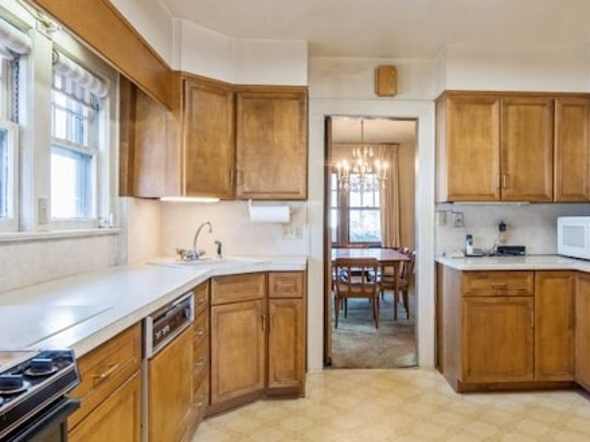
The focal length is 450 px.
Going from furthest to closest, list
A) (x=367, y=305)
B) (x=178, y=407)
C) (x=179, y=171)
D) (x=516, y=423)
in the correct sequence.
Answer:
(x=367, y=305)
(x=179, y=171)
(x=516, y=423)
(x=178, y=407)

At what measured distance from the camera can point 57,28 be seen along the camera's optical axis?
236 centimetres

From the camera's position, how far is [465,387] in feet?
10.0

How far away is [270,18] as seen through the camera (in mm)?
3019

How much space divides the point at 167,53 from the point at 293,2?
35.0 inches

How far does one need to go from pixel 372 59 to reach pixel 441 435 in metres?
2.85

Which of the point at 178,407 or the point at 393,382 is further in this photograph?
the point at 393,382

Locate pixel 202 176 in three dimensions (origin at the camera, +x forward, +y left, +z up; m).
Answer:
(3.20, 0.63, 0.31)

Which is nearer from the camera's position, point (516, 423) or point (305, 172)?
point (516, 423)

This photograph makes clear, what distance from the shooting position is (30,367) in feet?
3.56

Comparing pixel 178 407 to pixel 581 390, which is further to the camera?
pixel 581 390

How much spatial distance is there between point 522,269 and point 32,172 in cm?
296

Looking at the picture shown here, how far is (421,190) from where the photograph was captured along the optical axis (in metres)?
3.63

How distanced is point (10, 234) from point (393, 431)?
2.19 meters

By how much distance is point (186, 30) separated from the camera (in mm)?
3128

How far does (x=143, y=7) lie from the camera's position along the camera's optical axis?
256 centimetres

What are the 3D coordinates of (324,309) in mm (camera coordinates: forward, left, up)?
(3662, -254, -725)

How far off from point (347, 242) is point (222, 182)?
465cm

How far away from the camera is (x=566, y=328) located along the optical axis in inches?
117

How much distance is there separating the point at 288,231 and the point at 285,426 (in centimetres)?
146

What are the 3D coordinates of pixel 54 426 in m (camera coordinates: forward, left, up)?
(1.11, 0.55, -0.47)

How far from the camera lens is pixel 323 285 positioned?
364 centimetres

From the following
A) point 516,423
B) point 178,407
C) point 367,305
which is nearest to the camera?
point 178,407
